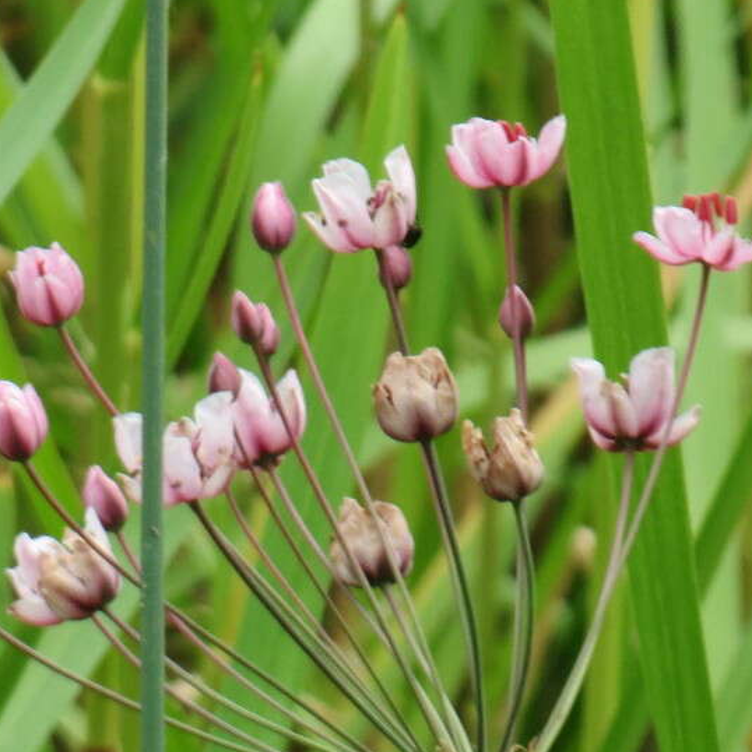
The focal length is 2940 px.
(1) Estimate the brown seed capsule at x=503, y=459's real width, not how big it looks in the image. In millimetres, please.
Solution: 9 millimetres
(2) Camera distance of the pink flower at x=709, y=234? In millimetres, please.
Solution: 435 millimetres
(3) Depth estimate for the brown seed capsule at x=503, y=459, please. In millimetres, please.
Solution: 411 millimetres
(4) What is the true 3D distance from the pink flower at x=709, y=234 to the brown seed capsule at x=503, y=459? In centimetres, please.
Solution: 5.1 centimetres
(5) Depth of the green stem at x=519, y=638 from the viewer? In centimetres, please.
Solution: 41.4 centimetres
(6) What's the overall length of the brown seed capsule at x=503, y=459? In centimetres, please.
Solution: 1.3 centimetres
